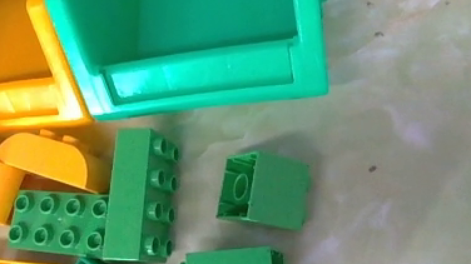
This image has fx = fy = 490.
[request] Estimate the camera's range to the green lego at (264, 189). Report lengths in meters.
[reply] ~0.218 meters
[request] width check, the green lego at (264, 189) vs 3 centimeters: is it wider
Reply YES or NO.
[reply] YES
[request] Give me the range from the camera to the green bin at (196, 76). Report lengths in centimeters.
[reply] ~23.5 centimeters
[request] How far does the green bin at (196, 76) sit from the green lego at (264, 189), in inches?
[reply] ~2.5 inches
